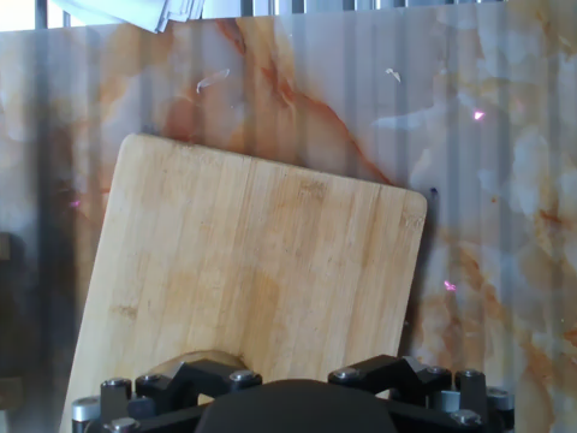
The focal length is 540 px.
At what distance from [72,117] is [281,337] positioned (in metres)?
0.234

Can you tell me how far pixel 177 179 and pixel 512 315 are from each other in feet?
0.922

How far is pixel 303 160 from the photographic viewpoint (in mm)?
427

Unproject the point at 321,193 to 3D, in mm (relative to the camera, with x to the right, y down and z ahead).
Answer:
(25, -18, 409)

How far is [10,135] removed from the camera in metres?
0.428

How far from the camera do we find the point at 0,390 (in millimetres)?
420

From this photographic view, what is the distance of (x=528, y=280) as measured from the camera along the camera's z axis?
16.72 inches

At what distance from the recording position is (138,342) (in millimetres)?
411

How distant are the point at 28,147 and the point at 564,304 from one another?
43.6cm

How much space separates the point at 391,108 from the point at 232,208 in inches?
5.79

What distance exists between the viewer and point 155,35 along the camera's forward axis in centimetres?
42.7

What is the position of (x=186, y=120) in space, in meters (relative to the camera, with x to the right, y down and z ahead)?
(-0.079, -0.075, 0.427)

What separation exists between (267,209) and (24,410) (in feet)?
0.801

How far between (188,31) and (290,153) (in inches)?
4.87

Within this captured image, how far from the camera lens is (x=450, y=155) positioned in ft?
1.394

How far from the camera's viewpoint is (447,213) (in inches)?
16.74

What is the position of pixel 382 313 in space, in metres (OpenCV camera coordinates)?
(0.071, 0.073, 0.410)

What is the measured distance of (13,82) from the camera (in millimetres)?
428
